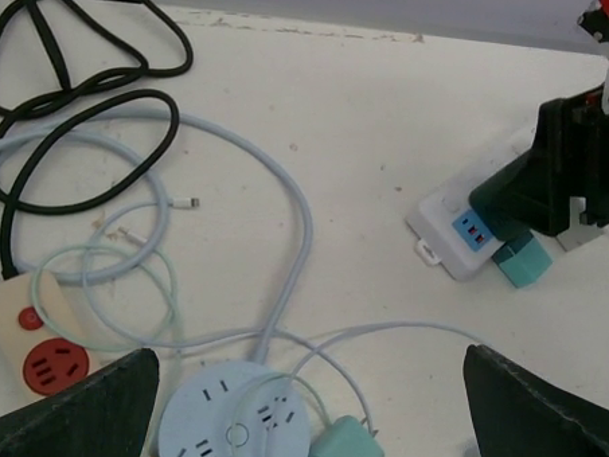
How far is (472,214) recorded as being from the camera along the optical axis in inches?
18.68

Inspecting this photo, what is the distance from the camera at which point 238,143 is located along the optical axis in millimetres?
474

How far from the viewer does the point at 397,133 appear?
0.54 meters

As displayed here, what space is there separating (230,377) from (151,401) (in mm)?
218

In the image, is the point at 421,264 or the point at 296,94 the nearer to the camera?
the point at 421,264

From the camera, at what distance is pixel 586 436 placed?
3.08 inches

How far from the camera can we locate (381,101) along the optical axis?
55.3 centimetres

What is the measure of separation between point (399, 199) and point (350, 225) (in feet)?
0.21

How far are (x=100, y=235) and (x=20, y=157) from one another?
3.34 inches

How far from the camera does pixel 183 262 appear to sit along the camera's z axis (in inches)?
16.22

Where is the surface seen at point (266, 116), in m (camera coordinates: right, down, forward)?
(-0.034, -0.104, 0.500)

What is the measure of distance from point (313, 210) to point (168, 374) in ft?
0.61

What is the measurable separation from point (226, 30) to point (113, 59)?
11.6 cm

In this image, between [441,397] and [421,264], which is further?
[421,264]

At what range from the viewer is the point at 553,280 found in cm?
51.3

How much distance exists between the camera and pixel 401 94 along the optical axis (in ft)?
1.86

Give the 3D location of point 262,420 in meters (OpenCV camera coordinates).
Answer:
(-0.028, 0.128, 0.345)

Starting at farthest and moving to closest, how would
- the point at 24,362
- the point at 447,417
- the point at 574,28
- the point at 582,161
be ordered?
the point at 574,28 → the point at 447,417 → the point at 582,161 → the point at 24,362

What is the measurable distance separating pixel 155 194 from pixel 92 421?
0.34 metres

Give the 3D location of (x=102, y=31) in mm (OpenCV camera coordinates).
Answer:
(-177, -173, 485)

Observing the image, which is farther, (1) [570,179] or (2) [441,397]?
(2) [441,397]

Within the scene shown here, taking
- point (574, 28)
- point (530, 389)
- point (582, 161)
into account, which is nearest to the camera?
point (530, 389)

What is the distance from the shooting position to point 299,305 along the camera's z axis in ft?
1.39
